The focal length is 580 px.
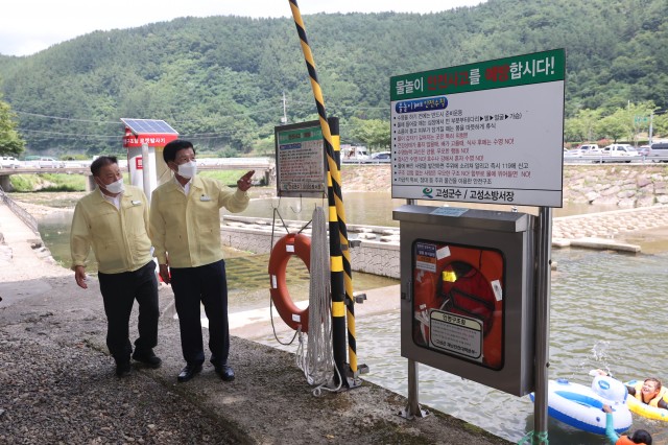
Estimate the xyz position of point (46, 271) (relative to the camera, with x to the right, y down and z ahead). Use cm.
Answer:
(-465, 79, 933)

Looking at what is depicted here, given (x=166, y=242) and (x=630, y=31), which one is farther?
(x=630, y=31)

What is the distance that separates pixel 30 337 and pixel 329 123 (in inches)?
125

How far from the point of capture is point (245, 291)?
10.7 meters

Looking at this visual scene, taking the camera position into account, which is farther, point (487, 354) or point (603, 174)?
point (603, 174)

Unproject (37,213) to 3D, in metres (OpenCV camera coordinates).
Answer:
(-15.42, -0.46, 29.94)

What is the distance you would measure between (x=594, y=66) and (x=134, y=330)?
7565cm

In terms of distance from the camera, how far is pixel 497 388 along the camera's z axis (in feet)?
7.87

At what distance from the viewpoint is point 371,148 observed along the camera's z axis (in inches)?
2427

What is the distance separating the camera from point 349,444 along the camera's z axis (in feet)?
8.63

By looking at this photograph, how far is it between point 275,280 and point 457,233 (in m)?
2.00

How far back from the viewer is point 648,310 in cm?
869

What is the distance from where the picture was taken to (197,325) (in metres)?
3.48

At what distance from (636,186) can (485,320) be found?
27.1 metres

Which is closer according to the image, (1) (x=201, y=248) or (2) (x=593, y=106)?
(1) (x=201, y=248)

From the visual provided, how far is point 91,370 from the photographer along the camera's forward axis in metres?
3.78

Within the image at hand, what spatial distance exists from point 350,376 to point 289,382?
1.22ft

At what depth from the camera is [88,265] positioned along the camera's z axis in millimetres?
13039

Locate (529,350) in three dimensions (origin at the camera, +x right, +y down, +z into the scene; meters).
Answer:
(0.79, 0.52, 2.32)

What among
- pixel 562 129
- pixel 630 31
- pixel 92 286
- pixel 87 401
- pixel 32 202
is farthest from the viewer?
pixel 630 31

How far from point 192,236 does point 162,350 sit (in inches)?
50.6

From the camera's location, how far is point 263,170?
50875 mm

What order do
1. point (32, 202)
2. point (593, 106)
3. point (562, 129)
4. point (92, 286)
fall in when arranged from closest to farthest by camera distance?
1. point (562, 129)
2. point (92, 286)
3. point (32, 202)
4. point (593, 106)
